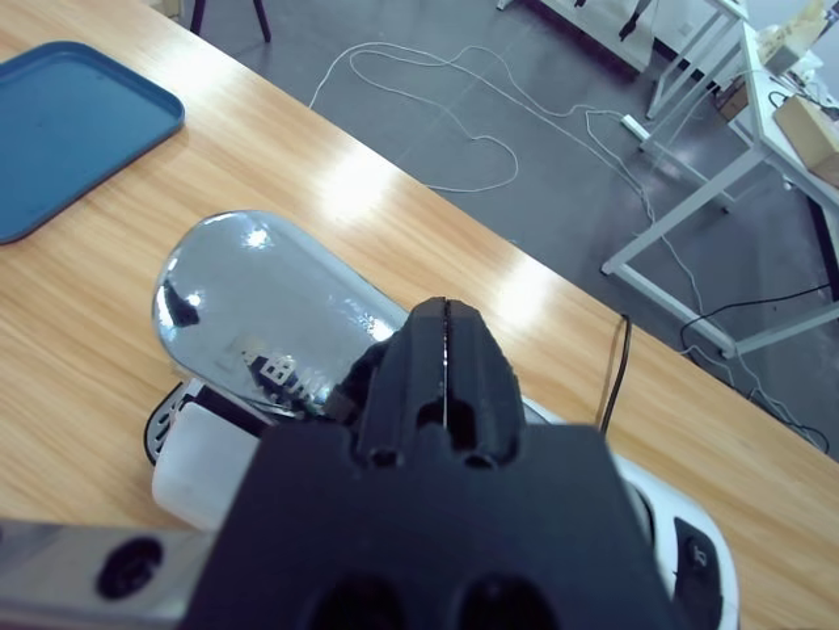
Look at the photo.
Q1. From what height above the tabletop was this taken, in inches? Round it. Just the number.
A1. 13

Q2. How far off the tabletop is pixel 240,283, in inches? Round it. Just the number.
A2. 9

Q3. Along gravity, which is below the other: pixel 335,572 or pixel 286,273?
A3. pixel 286,273

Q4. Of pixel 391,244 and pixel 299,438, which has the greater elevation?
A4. pixel 299,438

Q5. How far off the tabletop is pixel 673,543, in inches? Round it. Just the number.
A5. 9

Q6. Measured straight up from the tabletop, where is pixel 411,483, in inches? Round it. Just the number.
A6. 11

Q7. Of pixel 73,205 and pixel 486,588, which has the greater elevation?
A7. pixel 486,588

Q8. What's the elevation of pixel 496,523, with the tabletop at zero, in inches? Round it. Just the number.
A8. 11

